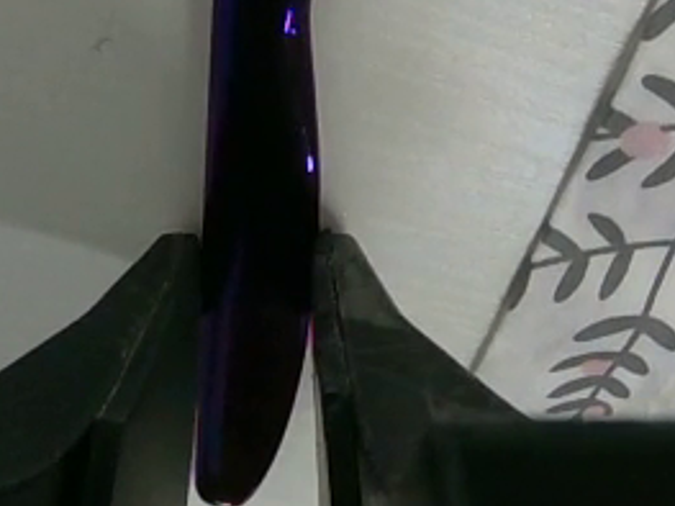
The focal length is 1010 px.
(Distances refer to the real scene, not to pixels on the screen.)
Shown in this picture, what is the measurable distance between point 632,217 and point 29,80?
0.087m

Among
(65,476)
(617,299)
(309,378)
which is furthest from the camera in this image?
(617,299)

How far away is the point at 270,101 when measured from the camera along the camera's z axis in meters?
0.132

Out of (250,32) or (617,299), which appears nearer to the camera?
(250,32)

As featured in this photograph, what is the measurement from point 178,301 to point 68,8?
43mm

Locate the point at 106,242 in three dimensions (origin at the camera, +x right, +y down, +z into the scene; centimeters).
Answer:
(-3.4, -0.2, 14.8)

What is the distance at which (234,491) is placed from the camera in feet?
0.571

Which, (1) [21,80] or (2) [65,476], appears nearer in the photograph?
(2) [65,476]

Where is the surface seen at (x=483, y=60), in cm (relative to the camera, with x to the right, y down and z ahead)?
(1.9, -2.5, 13.2)

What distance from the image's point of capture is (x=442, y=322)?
158 millimetres

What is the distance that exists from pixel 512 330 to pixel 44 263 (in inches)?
2.83

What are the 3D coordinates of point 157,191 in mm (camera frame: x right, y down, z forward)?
(-26, -9, 143)

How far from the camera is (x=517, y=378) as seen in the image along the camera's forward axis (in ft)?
0.537

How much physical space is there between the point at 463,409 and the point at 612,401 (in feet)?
0.295

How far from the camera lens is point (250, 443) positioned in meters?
0.166

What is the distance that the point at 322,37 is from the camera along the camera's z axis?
0.129 meters

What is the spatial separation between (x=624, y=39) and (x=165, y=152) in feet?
0.209

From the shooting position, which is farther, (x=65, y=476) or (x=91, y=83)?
(x=91, y=83)

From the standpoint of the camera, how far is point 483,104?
13.5 cm

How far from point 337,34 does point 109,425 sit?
0.222 feet

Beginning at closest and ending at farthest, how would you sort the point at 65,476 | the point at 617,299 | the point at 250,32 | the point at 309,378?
the point at 65,476
the point at 309,378
the point at 250,32
the point at 617,299

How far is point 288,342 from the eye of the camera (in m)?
0.155

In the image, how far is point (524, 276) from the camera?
0.152 meters
